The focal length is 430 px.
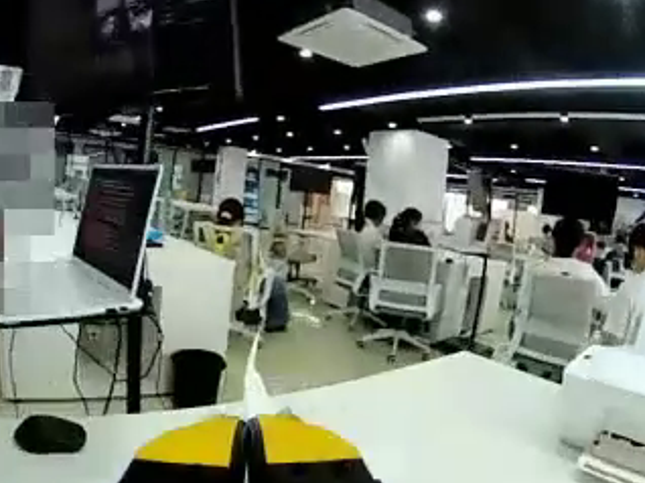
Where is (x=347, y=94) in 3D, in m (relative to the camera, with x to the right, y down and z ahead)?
(0.362, -1.846, 5.183)

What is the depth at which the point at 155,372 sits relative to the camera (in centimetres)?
199.3

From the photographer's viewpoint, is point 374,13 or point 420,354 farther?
point 420,354

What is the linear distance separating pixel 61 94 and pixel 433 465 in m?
1.007

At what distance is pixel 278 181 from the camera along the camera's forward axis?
5.263 meters

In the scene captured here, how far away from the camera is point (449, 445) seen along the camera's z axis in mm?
632

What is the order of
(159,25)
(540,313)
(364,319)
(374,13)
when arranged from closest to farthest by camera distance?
(159,25), (540,313), (374,13), (364,319)

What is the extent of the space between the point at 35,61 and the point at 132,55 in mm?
341

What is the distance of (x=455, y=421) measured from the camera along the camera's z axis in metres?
0.724

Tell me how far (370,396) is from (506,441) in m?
0.285

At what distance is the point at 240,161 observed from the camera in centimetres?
513.0

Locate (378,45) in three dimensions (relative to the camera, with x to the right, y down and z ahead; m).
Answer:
(0.516, -1.614, 3.289)

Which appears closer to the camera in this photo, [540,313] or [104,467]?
[104,467]

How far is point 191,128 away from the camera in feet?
16.684

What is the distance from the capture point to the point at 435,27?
132.34 inches

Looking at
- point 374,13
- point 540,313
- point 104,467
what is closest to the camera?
point 104,467

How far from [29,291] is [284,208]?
4645 mm

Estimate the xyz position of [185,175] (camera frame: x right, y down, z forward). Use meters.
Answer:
(-1.699, -0.828, 5.096)

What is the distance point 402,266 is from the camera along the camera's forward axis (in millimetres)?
3219

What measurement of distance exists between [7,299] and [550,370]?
103.62 inches

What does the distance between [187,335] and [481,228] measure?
262.9 cm

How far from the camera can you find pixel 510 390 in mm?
883

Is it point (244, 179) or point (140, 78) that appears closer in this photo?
point (140, 78)
